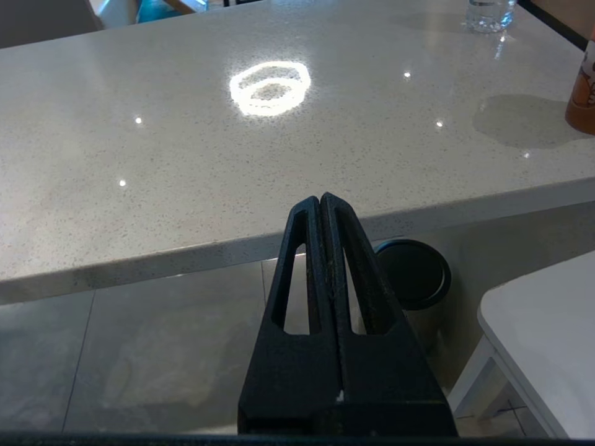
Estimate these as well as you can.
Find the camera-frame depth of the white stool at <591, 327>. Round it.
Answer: 0.39 m
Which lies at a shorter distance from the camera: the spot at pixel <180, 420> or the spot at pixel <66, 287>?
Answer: The spot at pixel <66, 287>
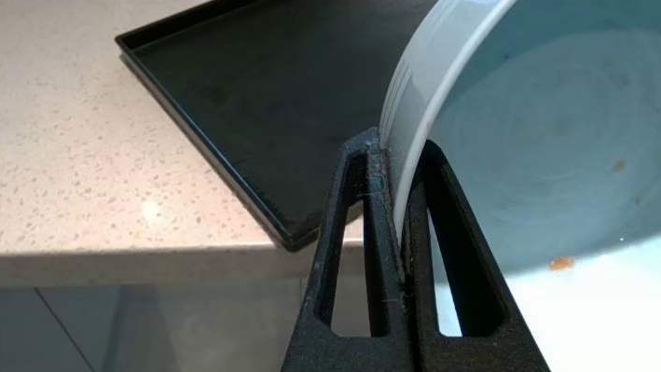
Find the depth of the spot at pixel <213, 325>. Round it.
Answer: 1.19 m
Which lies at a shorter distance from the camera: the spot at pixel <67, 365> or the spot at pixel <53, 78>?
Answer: The spot at pixel <53, 78>
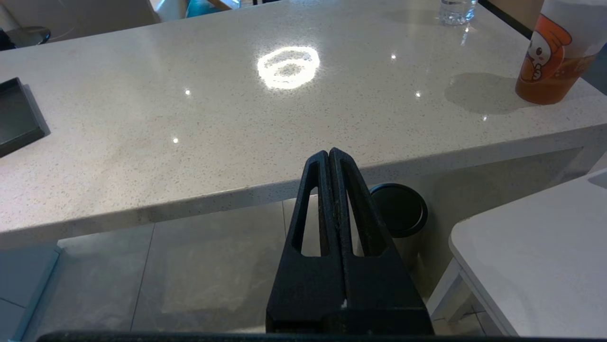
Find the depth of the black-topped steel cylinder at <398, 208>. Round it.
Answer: 0.92 m
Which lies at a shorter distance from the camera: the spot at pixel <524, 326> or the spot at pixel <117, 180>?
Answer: The spot at pixel <524, 326>
